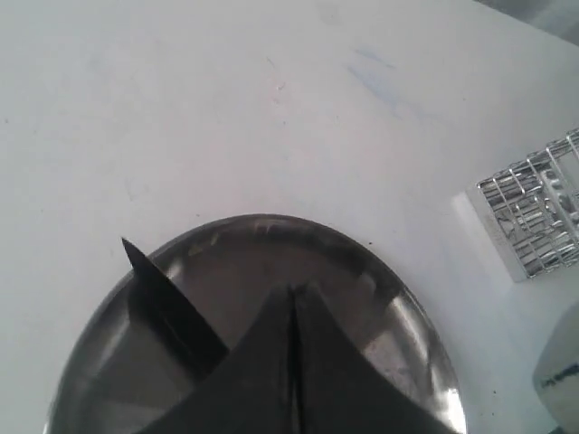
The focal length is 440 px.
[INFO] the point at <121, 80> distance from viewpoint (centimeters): 31
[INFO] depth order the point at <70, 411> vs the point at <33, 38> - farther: point at <33, 38>
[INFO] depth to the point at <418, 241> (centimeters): 39
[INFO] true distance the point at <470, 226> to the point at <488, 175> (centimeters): 9
